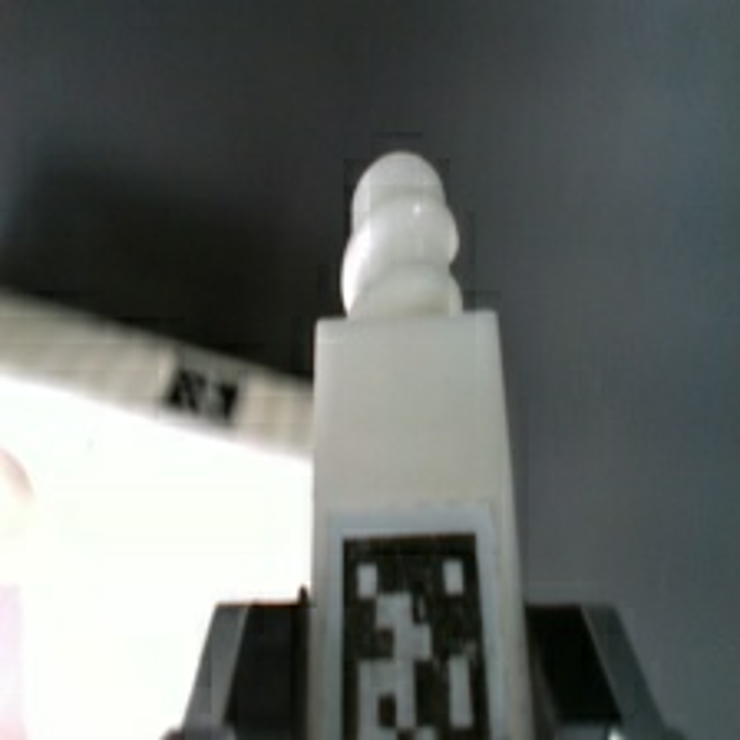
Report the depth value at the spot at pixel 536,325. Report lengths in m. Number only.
0.186

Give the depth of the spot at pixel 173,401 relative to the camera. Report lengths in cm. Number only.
16.4

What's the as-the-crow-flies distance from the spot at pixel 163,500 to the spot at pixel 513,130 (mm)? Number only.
144

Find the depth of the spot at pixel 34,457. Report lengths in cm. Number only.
17.7

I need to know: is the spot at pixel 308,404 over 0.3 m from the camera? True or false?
false

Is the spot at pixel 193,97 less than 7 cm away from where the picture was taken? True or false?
false

